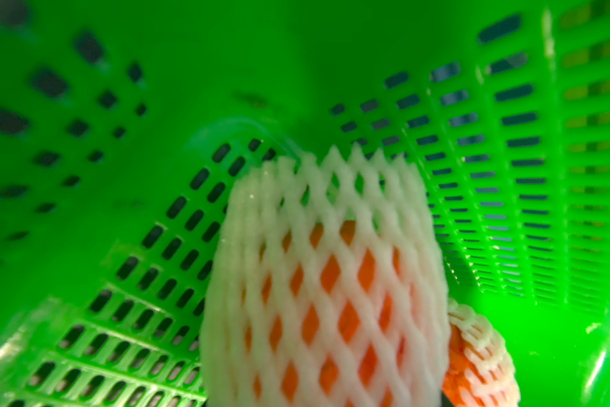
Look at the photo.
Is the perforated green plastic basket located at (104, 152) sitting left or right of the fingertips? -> Left for the perforated green plastic basket located at (104, 152).
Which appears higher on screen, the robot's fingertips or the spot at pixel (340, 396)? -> The robot's fingertips are higher in the picture.
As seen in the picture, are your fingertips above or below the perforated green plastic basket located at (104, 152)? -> The fingertips appear below the perforated green plastic basket located at (104, 152) in the picture.
